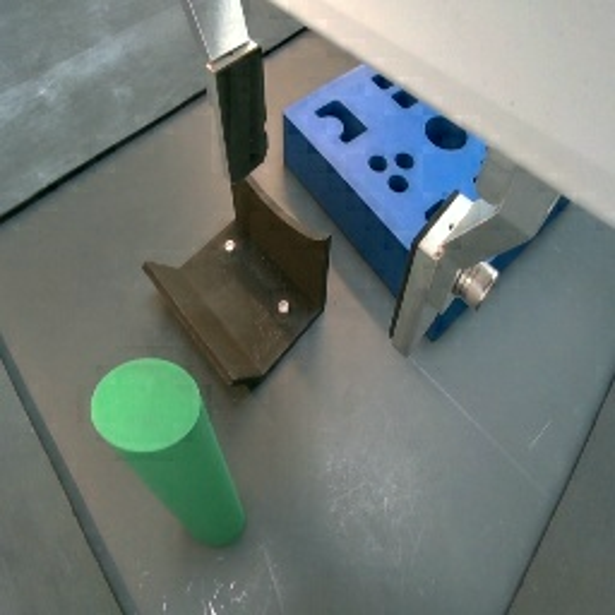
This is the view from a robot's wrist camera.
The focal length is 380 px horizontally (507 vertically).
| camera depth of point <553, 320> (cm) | 34.1 |
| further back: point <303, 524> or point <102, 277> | point <102, 277> |
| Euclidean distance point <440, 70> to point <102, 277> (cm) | 36.1 |
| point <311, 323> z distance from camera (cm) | 33.6 |
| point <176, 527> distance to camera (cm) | 26.5 |
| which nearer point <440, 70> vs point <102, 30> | point <440, 70> |
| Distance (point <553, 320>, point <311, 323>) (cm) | 22.3 |
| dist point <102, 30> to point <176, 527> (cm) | 42.1 |
